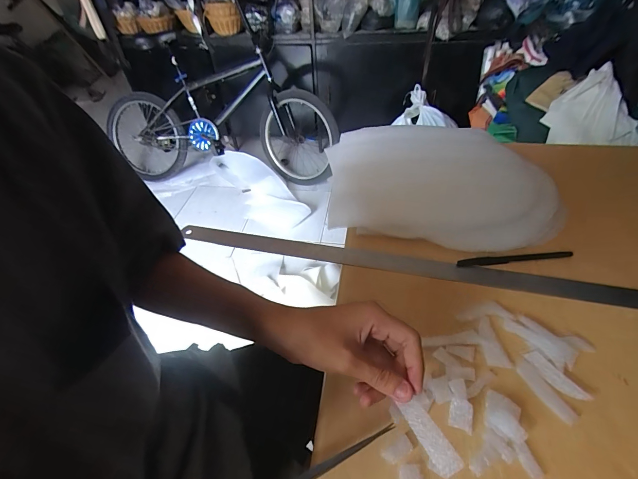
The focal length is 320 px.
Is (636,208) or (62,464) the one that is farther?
(636,208)

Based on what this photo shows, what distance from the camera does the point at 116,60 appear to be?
174.8 centimetres

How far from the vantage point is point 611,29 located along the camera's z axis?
0.933 meters

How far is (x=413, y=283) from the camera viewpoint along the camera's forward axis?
41.1 cm

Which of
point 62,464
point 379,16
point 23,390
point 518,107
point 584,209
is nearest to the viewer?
point 23,390

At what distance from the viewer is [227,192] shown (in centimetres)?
186.5

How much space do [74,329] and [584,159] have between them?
2.441 feet

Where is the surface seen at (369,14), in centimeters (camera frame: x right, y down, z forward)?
(23.1, -102.3, 146.1)

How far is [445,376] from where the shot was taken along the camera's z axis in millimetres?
314

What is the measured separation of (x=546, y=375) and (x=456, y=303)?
10.7 cm

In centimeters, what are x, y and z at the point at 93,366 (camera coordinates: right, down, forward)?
(-16.3, 9.2, 23.2)

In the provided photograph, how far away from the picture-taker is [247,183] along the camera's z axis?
1.855 meters

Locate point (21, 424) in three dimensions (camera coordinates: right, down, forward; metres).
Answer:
(-0.175, 0.109, 0.189)

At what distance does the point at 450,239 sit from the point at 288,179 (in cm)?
153.3

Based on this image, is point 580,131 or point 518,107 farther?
point 518,107

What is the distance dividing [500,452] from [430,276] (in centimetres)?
19.4

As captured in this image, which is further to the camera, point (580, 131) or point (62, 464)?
point (580, 131)

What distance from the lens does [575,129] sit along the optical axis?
102.8cm

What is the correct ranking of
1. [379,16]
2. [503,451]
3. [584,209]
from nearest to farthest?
[503,451], [584,209], [379,16]

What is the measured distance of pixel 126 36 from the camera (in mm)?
1645

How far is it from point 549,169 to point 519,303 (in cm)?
30.7

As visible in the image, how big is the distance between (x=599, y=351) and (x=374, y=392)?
9.78 inches

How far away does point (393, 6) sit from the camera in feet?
4.894
